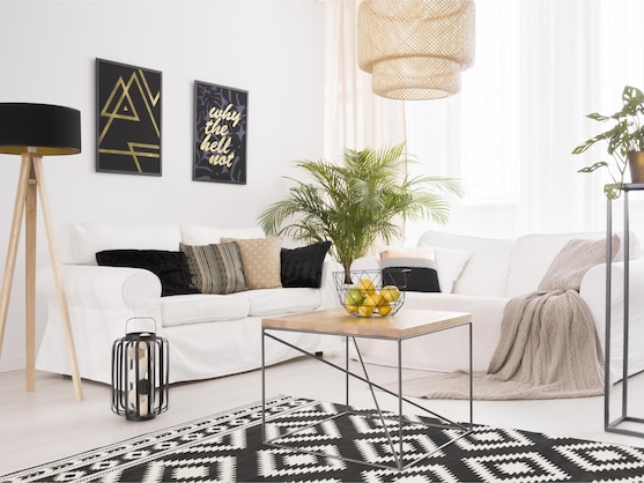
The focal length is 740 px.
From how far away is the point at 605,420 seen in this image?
297cm

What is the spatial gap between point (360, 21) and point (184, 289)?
5.93 ft

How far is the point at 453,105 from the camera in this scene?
20.8 ft

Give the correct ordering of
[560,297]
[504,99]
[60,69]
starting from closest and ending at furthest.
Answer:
[560,297], [60,69], [504,99]

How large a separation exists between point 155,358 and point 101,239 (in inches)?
50.3

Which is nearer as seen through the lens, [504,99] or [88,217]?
[88,217]

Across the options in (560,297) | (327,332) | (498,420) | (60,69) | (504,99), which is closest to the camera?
(327,332)

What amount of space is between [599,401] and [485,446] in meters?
1.06

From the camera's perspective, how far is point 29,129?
11.5 feet

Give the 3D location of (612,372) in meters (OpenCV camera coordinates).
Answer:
(1.51, 0.68, 3.82)

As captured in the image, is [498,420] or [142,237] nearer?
[498,420]

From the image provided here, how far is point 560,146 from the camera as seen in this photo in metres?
5.75

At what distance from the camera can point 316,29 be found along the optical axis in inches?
264

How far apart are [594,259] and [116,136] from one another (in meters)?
3.18

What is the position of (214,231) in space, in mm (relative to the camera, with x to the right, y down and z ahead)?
(-722, -66, 4956)

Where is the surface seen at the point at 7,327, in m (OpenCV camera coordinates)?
(-1.93, 0.53, 4.53)

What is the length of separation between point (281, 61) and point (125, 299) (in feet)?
10.7

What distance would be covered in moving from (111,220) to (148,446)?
257cm

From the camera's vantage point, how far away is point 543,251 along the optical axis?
4734 mm

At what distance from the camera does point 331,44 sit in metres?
6.77

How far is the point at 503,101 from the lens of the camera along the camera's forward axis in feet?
19.9

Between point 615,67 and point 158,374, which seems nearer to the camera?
point 158,374

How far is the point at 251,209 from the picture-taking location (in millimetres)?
6040
